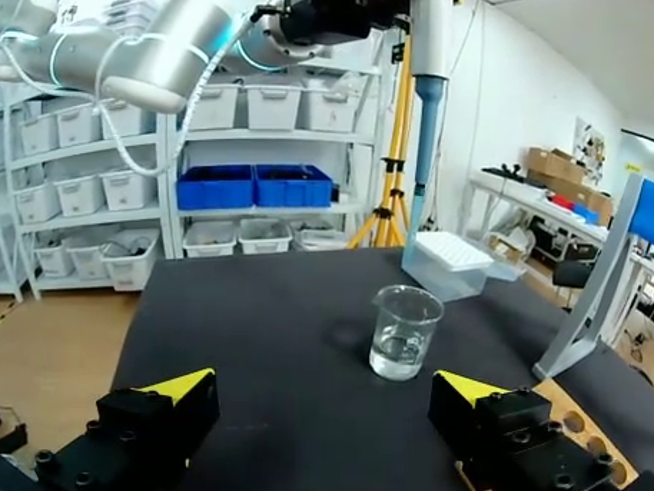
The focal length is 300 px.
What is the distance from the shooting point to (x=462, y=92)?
226.1cm

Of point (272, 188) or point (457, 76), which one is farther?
point (457, 76)

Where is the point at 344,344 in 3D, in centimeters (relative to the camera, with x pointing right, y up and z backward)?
(2.0, -11.3, -33.4)

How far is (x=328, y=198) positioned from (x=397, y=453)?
1.53 metres

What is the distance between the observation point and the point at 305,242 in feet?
6.10

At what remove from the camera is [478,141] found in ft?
8.20

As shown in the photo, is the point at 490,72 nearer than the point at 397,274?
No

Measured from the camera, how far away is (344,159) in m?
2.20

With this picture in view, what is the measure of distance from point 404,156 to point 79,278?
7.534ft

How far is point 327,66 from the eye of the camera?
1.42m

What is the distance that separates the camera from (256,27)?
27.1 cm

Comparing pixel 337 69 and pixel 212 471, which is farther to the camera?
pixel 337 69

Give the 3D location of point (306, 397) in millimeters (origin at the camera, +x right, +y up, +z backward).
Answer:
(-19, -142, -259)

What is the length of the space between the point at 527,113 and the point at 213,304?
3.54 meters

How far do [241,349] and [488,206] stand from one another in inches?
104.57

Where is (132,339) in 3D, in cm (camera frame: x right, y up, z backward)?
(-23.3, -10.8, -29.3)

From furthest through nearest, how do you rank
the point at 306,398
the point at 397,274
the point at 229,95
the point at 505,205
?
the point at 505,205 > the point at 229,95 > the point at 397,274 > the point at 306,398

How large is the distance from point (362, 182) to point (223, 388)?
2.08 meters

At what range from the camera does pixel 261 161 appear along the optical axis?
2.05 metres

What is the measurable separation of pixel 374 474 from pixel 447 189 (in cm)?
273.2

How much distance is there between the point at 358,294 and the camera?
0.44 meters

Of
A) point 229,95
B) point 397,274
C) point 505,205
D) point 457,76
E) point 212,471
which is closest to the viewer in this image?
point 212,471

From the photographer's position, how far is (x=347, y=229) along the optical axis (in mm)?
2279
